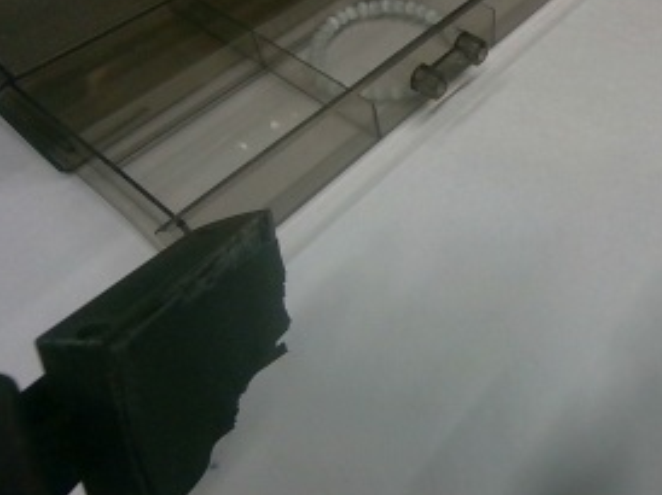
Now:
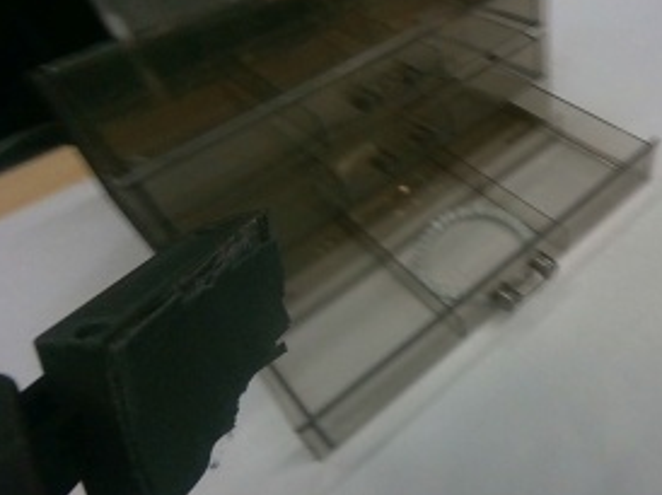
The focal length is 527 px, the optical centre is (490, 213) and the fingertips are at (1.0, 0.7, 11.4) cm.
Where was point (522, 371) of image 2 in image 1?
[455, 166]
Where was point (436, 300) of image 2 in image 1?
[336, 85]
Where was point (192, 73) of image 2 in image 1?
out of view
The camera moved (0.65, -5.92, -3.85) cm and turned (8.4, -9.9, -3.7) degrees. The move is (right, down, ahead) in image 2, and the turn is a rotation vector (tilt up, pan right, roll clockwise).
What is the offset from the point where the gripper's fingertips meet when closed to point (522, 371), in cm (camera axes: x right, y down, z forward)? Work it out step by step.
Match in image 1: (455, 166)
Lens distortion: small
Without the rotation = (455, 166) rotated by (-8.4, 9.9, 3.7) degrees = (547, 244)
Disparity in y = 244 - 371 = -127 px
Pixels from centre = 244 - 213 = 31 px
Depth = (focal length × move down - pixels from centre × move ahead) / disparity = (527 × (-5.92) - 31 × (-3.85)) / (-127) = (-3119.84 - (-119.35)) / (-127) = -3000.49 / (-127) = 23.6 cm
Right of the camera = (x - centre x) × depth / focal length = (522 - 490) × 23.6 / 527 = 1.4 cm
Down from the camera = (y - centre y) × depth / focal length = (371 - 213) × 23.6 / 527 = 7.1 cm
Offset = (right, down, depth) - fingertips = (1.4, 7.1, 23.6) - (1.0, 0.7, 11.4) = (0.4, 6.4, 12.2) cm
If I closed now, would that point be between the fingertips? no
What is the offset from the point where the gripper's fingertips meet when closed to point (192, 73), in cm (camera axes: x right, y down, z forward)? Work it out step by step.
Match in image 1: out of view, so can't triangulate
Depth ≈ 29.3 cm
Right of the camera ≈ -16.8 cm
Down from the camera ≈ -7.8 cm
Offset = (right, down, depth) - fingertips = (-16.8, -7.8, 29.3) - (1.0, 0.7, 11.4) = (-17.8, -8.5, 17.9) cm
If I closed now, would that point be between the fingertips? no
